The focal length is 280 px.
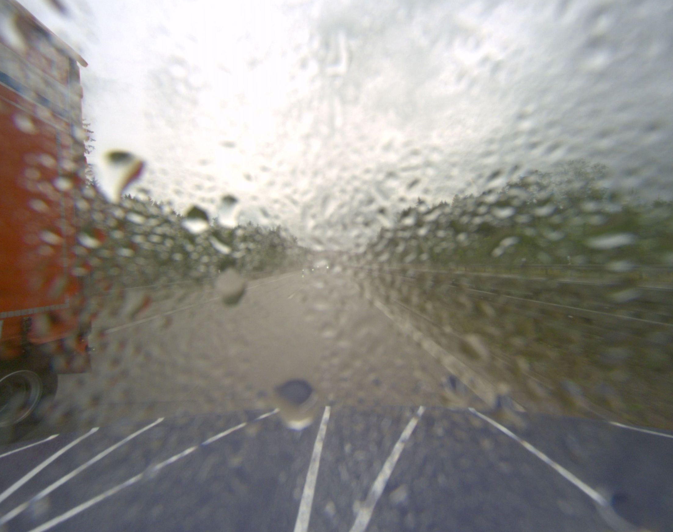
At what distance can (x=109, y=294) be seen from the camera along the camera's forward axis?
3.13 meters

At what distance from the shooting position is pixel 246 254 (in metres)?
40.1

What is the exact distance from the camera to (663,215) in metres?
35.2

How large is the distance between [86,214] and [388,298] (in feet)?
35.4

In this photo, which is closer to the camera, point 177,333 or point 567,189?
point 177,333

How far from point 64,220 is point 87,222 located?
0.59ft

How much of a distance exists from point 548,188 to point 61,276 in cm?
9635

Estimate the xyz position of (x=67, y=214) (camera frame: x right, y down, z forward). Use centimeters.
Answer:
(-301, -57, 304)

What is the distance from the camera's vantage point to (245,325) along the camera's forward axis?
766 cm

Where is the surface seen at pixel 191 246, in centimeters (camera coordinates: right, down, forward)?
(-1237, -165, 2341)

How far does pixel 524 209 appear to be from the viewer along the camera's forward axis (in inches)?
3174

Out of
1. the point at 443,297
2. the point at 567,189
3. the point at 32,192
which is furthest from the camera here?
the point at 567,189

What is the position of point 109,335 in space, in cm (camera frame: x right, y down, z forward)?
(-257, 79, 309)

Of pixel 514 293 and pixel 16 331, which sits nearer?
pixel 16 331

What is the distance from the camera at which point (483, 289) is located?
21.8 feet

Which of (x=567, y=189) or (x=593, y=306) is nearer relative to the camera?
(x=593, y=306)

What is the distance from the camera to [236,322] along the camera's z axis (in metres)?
8.07

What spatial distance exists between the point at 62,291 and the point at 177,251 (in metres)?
21.1

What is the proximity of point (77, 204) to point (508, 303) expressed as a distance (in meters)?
7.71

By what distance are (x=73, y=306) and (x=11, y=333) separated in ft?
2.11

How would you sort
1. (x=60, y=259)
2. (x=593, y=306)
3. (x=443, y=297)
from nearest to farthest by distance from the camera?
(x=60, y=259) < (x=593, y=306) < (x=443, y=297)

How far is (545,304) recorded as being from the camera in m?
5.07

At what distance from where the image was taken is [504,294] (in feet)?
21.3
